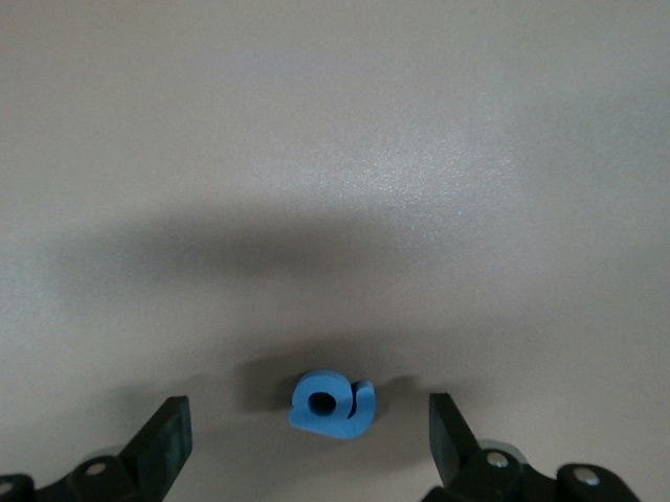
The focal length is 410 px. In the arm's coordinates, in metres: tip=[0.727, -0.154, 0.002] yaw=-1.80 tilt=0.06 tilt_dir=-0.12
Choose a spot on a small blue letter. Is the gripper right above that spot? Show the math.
Small blue letter: at (332, 406)
Where the gripper would land: (310, 399)
Error right in the picture ≈ 0.009 m
Error up in the picture ≈ -0.003 m
Picture right, in the arm's axes = (cos(yaw), sin(yaw)) = (cos(-1.80), sin(-1.80)) = (-0.227, -0.974)
Picture up, in the arm's axes = (-sin(yaw), cos(yaw)) = (0.974, -0.227)
Move = error right · picture right + error up · picture up = 0.009 · (-0.227, -0.974) + (-0.003) · (0.974, -0.227) = (-0.005, -0.008) m
Target = tip + move = (0.727, -0.154) + (-0.005, -0.008) = (0.722, -0.162) m
Distance to move = √((-0.005)² + (-0.008)²) = 0.009 m
Lined up (within 0.02 m)? 0.009 < 0.02, so yes
